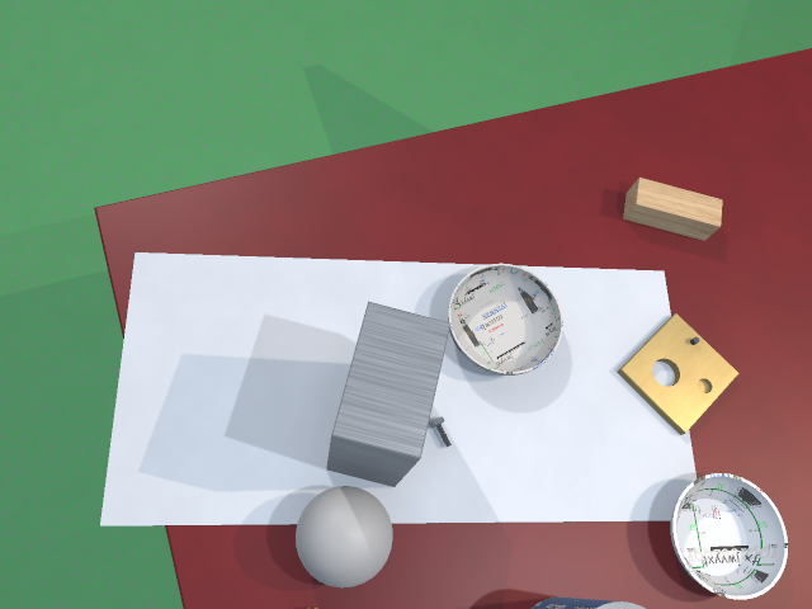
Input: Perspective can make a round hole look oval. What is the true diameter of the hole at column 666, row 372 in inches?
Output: 0.9 inches
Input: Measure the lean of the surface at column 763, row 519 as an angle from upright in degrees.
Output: 27°
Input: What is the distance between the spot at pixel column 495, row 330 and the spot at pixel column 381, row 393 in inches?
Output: 7.8 inches
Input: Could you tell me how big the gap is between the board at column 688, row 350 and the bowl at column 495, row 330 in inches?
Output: 2.4 inches
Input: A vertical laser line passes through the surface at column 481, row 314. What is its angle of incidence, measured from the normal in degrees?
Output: 0°
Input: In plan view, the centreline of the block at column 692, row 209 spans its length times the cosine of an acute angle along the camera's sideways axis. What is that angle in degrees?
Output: 13°
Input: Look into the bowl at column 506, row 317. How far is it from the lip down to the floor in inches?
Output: 1.1 inches
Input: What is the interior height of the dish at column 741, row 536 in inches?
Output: 1.1 inches
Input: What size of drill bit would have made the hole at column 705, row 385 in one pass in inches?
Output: 0.5 inches
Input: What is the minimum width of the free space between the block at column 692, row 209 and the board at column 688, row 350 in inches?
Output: 3.3 inches
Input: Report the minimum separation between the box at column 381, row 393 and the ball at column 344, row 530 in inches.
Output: 0.5 inches
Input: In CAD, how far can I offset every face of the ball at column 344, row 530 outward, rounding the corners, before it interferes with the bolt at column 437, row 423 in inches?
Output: 2.9 inches
